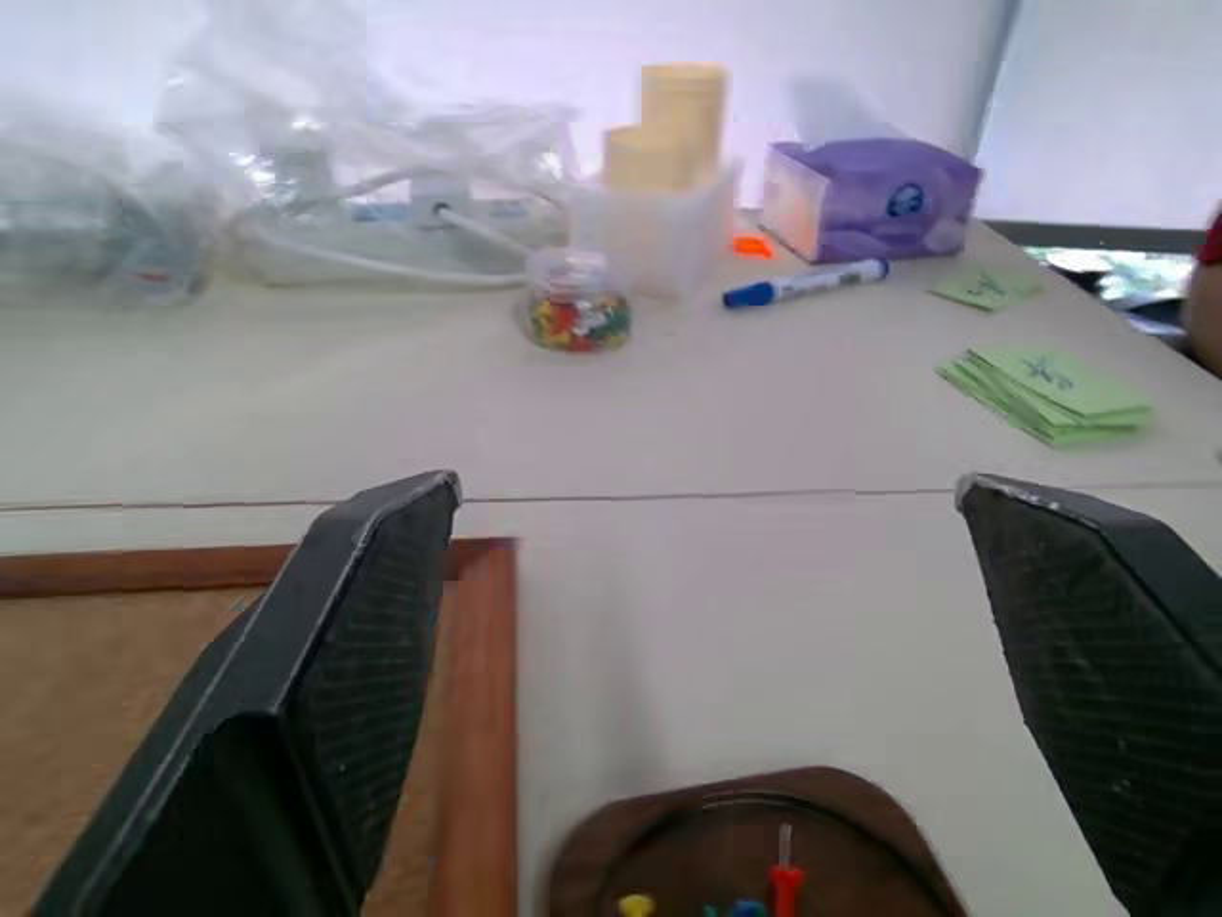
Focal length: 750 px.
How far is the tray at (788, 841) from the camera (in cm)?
18.1
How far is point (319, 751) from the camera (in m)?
0.061
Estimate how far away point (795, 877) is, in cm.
17.1
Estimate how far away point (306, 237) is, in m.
0.459
